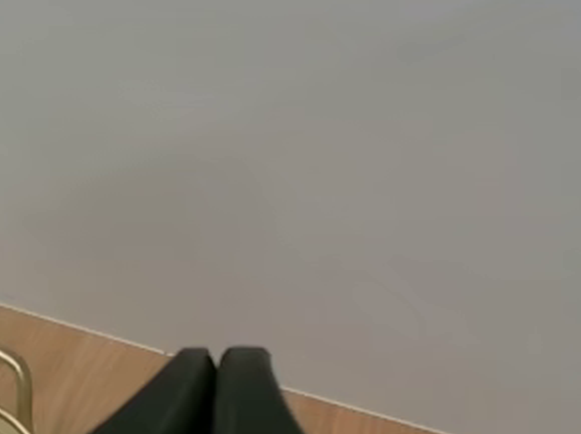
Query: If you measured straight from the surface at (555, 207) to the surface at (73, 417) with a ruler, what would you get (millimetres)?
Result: approx 324 mm
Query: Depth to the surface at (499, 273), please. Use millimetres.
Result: 404 mm or so.
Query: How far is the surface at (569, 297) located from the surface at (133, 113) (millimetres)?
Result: Around 247 mm, point to point.
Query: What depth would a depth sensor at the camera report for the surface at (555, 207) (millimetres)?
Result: Close to 366 mm.
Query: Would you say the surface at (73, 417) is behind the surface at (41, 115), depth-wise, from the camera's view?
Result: yes
